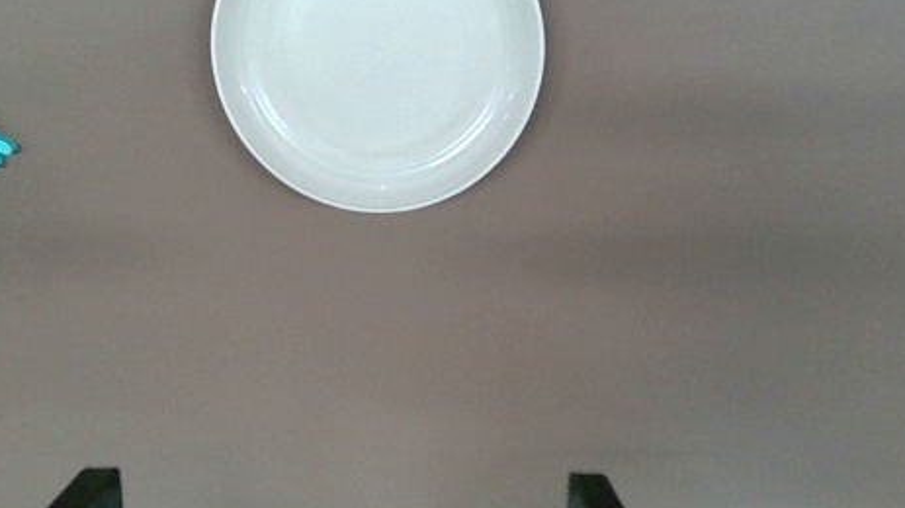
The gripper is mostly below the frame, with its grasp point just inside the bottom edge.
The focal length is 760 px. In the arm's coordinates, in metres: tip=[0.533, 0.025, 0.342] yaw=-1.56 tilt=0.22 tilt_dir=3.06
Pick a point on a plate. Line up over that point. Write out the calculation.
Plate: at (378, 34)
Going straight down, the gripper lands at: (389, 130)
Gap right in the picture ~ -0.006 m
Gap up in the picture ~ 0.061 m
Picture right, in the arm's axes = (cos(yaw), sin(yaw)) = (cos(-1.56), sin(-1.56)) = (0.011, -1.000)
Picture up, in the arm's axes = (-sin(yaw), cos(yaw)) = (1.000, 0.011)
Move = gap right * picture right + gap up * picture up = -0.006 * (0.011, -1.000) + 0.061 * (1.000, 0.011) = (0.061, 0.007) m
Target = tip + move = (0.533, 0.025) + (0.061, 0.007) = (0.594, 0.032) m
Length of the move = sqrt(0.061**2 + 0.007**2) = 0.061 m
Already lined up (within 0.02 m)? 0.061 >= 0.02, so no
